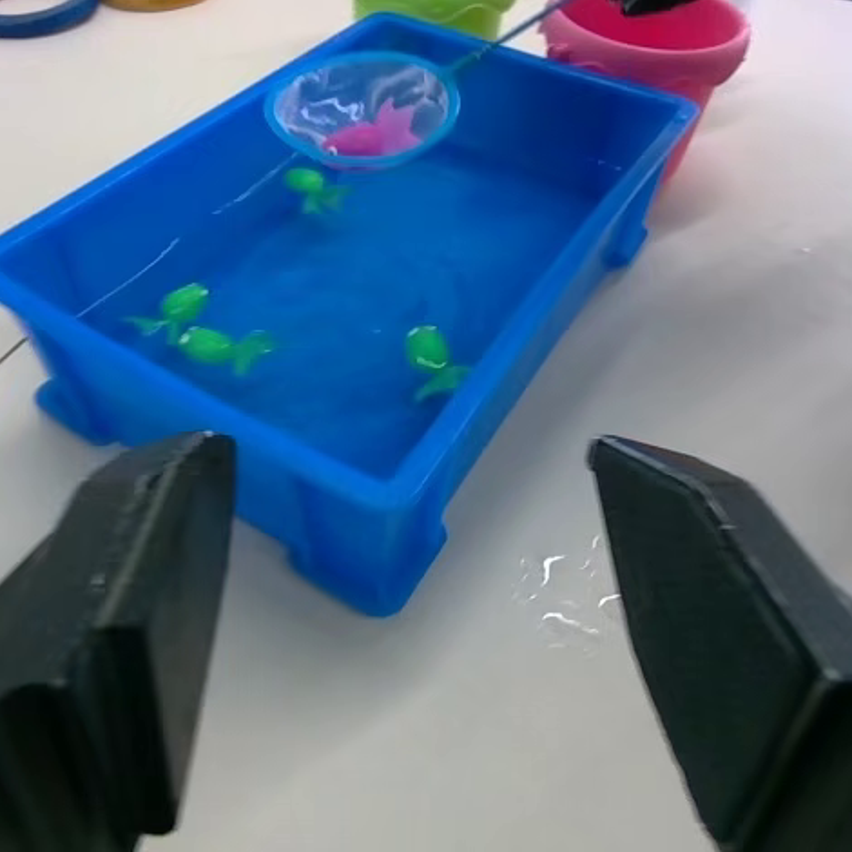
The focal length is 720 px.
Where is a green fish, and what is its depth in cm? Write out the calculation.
Position in the image: (309, 182)
Edge pixels: (285, 177), (339, 208)
Size in pixels = √((339 - 285)² + (208 - 177)²) = 62 px
True size ≈ 2.9 cm
Depth = focal length · true size / size in pixels = 720 · 2.9 / 62 = 33.7 cm
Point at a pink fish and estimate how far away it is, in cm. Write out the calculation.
Position in the image: (381, 136)
Edge pixels: (323, 142), (410, 122)
Size in pixels = √((410 - 323)² + (142 - 122)²) = 89 px
True size ≈ 3.6 cm
Depth = focal length · true size / size in pixels = 720 · 3.6 / 89 = 29.1 cm
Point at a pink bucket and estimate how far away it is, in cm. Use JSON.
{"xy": [662, 55], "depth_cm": 32.7}
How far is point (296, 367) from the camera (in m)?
0.28
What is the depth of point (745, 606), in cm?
6.1
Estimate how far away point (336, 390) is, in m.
0.27
